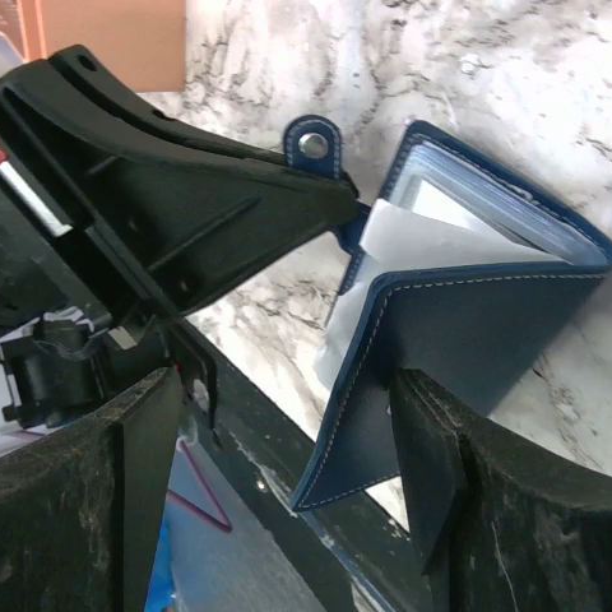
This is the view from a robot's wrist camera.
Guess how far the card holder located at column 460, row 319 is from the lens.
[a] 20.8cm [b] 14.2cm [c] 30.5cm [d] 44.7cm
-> b
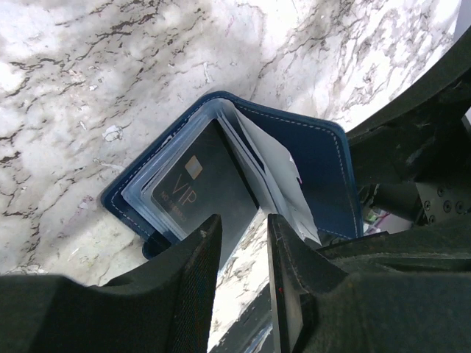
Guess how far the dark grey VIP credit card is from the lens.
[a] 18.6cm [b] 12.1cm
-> a
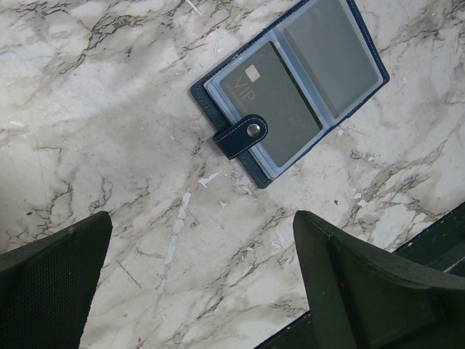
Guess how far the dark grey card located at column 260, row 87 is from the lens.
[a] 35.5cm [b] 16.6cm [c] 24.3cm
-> c
